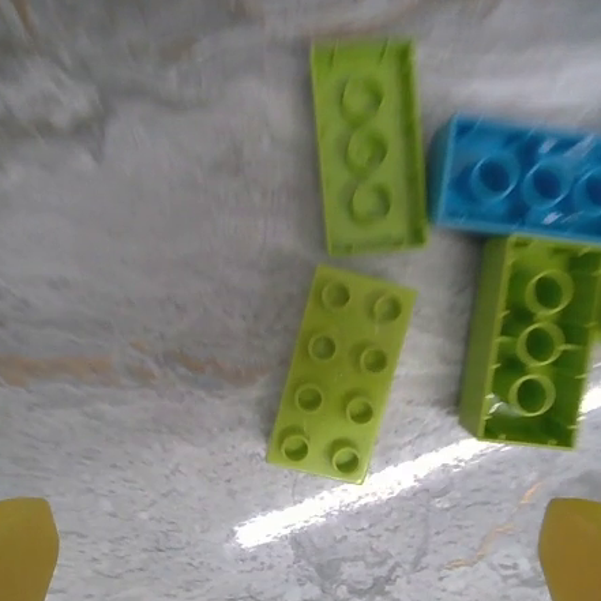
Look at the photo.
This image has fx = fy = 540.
Question: Would a person facing the camera need to reach to their left to get the lime brick at (534, 323)?
Answer: yes

Question: Which of the blue block at (504, 177) or the lime brick at (534, 323) would a wiper moving upward from the image's bottom border reach sooner?
Answer: the lime brick

Question: To slide the lime green lego at (356, 319) horizontally in the image until it touches the blue block at (504, 177), which way does the lime green lego at (356, 319) move, right or left?
Answer: right

Question: Which way, left or right in the camera's view, would the lime green lego at (356, 319) move if kicked on the side turned toward the blue block at (504, 177)?
Answer: left

